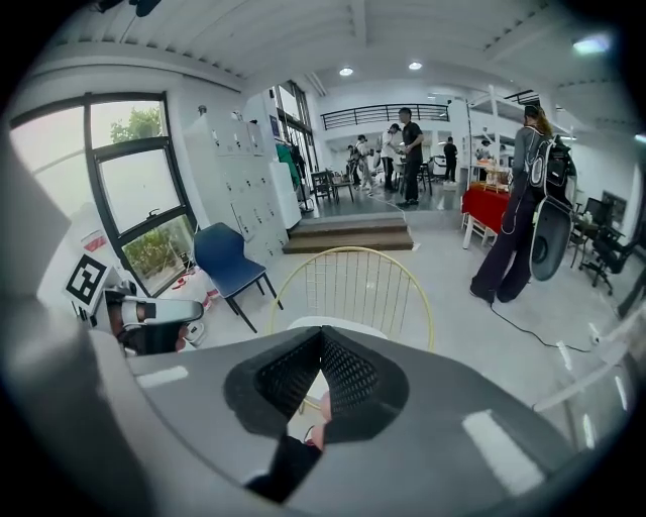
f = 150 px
Q: Quick one: point (398, 214) or point (436, 161), which is farther out from the camera? Return JSON.
A: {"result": "point (436, 161)"}
Q: What's the camera depth reading for point (198, 221), in feet? Return JSON.
A: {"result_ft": 5.0}
Q: Estimate the true distance between point (198, 221) and point (268, 179). In feet, please. Return JSON.
A: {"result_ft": 3.5}
Q: Could you work out the distance between point (398, 214) and point (436, 161), in feet? Return JSON.
A: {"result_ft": 13.0}
